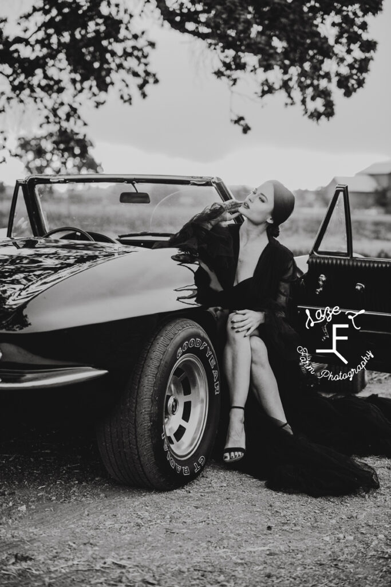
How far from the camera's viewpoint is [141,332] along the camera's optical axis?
3.10 metres

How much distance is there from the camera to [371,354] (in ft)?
13.2

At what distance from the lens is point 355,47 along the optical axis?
11.5m

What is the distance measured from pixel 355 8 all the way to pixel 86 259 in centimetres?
949

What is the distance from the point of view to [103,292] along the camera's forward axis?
9.93ft

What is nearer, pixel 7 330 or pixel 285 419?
pixel 7 330

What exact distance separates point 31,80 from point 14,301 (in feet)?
30.2

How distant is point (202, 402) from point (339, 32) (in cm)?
917

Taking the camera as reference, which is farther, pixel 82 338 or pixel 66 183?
pixel 66 183

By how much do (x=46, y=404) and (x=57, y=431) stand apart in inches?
54.3

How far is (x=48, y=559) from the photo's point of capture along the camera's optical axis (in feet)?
8.26

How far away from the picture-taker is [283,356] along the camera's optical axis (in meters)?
3.90

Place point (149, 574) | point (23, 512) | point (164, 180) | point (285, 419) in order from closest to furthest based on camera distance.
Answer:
point (149, 574) → point (23, 512) → point (285, 419) → point (164, 180)

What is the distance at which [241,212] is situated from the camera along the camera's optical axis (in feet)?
13.3

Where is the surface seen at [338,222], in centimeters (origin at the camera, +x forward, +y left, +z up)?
(427, -85, 43)

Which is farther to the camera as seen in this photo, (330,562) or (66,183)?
(66,183)

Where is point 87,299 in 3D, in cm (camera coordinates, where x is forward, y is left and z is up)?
(295, 44, -2)

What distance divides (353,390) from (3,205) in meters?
4.19

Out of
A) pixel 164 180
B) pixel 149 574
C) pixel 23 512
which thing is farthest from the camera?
pixel 164 180

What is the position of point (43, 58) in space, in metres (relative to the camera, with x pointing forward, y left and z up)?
(11.03, 2.34, 3.62)

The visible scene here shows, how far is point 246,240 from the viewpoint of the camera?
407 centimetres

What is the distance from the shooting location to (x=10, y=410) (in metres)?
2.80

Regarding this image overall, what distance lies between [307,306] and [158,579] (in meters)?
2.22
